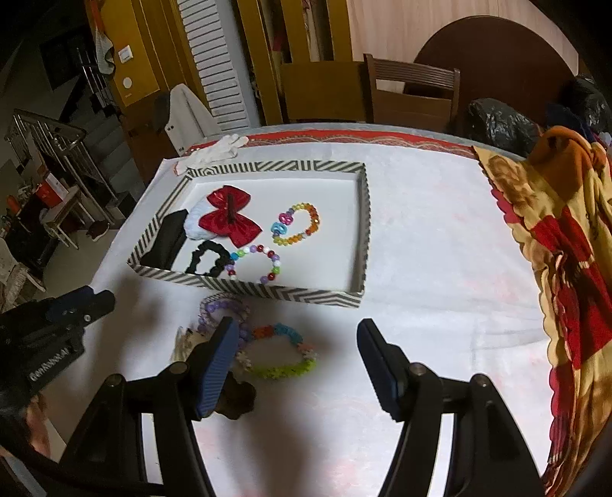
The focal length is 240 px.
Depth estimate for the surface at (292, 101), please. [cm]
82.6 cm
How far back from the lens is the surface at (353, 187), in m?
0.349 m
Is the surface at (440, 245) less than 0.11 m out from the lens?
no
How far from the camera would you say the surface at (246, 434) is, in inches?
7.0 in
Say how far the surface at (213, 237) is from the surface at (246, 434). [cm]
25.7 cm
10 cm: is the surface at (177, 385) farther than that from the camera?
no
